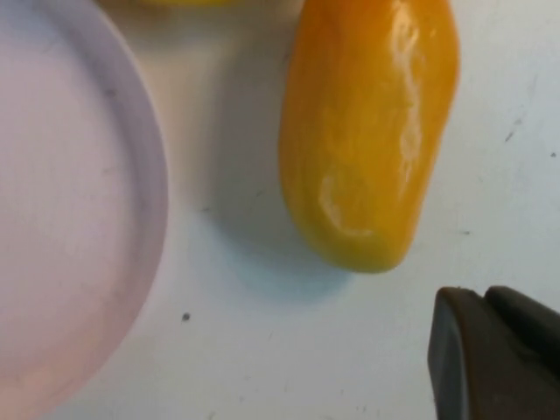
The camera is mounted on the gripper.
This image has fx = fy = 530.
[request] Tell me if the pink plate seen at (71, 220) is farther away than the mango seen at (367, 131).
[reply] Yes
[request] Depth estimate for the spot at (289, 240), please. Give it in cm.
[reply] 23.6
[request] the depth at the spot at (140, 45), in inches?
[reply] 8.7
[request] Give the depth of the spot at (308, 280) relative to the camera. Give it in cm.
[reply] 23.9
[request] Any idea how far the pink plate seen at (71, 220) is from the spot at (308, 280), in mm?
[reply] 105
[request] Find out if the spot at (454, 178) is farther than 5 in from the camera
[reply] Yes
